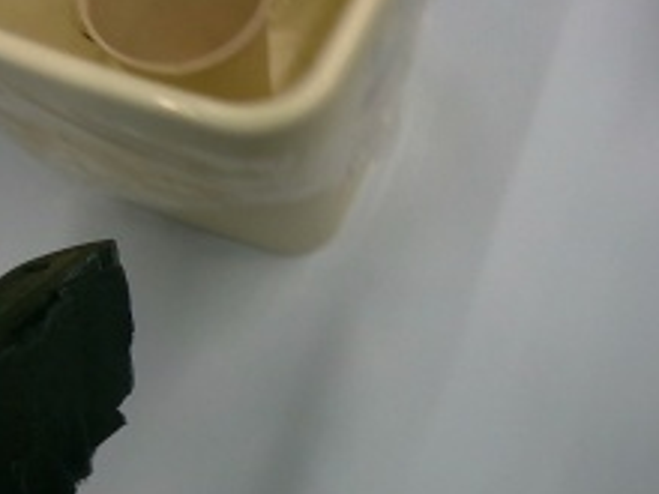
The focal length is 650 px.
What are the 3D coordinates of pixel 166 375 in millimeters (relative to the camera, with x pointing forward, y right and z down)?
(303, -73, 59)

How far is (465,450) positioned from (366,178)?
13.7 centimetres

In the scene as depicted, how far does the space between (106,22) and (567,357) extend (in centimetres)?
25.8

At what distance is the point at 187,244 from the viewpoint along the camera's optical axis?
321 mm

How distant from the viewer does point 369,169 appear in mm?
325

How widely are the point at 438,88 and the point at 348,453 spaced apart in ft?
0.61

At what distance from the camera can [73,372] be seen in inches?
3.11

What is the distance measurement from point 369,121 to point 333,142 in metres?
0.06

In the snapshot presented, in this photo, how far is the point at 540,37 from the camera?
0.34 metres

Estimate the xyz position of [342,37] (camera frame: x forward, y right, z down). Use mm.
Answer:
(180, 4, -58)

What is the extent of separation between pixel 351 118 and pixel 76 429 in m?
0.15

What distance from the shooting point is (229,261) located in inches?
12.47

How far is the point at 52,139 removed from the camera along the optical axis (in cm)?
24.0

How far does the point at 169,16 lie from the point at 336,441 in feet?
0.70

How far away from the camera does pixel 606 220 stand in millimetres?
311

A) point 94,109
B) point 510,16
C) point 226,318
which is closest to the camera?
point 94,109

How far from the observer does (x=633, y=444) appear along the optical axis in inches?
11.04

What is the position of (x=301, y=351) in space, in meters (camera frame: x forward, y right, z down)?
(0.302, -0.012, 0.048)

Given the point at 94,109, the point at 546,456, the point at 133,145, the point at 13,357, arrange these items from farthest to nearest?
the point at 546,456
the point at 133,145
the point at 94,109
the point at 13,357

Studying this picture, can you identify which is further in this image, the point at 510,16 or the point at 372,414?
the point at 510,16

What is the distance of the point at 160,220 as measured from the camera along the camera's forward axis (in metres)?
0.33

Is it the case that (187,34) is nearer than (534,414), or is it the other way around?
(534,414)

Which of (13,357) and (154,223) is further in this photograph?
(154,223)
